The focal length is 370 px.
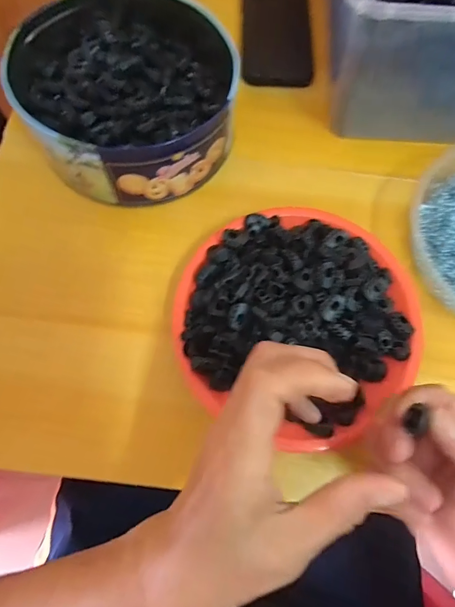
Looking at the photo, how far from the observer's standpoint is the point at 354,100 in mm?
347

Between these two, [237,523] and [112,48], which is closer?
[237,523]

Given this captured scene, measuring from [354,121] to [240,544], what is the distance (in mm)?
375

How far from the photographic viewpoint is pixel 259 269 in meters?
0.29

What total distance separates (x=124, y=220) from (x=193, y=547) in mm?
379

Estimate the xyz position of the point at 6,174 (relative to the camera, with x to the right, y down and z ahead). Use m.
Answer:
(-0.212, -0.124, 0.364)

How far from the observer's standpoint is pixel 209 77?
0.40 m

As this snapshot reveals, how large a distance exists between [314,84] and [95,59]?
22.6 centimetres

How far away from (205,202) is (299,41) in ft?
0.74

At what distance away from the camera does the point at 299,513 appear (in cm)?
17.3

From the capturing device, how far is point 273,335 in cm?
29.3

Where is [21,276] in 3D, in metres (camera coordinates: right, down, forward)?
(-0.207, -0.028, 0.383)

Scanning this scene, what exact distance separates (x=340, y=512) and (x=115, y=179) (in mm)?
288

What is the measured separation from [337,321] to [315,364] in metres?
0.13

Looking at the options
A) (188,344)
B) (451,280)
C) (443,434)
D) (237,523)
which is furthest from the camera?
(451,280)

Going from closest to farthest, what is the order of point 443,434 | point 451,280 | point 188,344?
point 443,434 < point 188,344 < point 451,280

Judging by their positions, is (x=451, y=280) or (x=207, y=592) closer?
(x=207, y=592)

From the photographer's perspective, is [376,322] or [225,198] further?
[225,198]

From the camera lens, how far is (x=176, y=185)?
34.0 cm

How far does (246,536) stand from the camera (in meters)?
0.17

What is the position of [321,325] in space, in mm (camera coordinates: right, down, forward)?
(75, 17, 297)

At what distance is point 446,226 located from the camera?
0.32 meters

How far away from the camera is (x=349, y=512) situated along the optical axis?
0.17 meters
